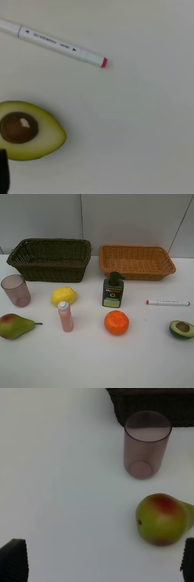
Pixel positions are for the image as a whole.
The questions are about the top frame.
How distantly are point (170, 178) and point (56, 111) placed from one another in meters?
0.18

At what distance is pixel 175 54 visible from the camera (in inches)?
14.79

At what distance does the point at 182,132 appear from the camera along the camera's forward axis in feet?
1.14

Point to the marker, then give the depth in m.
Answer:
(48, 41), 0.330 m

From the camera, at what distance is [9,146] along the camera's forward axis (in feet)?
0.86

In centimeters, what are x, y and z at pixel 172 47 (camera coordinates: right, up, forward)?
(11.7, 7.6, 37.7)

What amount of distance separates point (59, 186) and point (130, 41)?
225mm

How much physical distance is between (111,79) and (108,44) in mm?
54

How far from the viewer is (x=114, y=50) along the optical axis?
35.6 cm

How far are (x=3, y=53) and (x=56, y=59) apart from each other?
67 millimetres

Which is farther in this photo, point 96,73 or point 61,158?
point 96,73

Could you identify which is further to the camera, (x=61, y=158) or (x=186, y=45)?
(x=186, y=45)

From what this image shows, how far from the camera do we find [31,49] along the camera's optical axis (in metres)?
0.33

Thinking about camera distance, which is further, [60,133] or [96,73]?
[96,73]

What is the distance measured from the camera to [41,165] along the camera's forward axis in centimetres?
29.8

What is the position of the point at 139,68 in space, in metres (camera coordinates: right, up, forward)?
(0.062, 0.041, 0.357)

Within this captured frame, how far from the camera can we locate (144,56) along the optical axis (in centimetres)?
36.4

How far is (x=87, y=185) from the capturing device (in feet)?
1.00
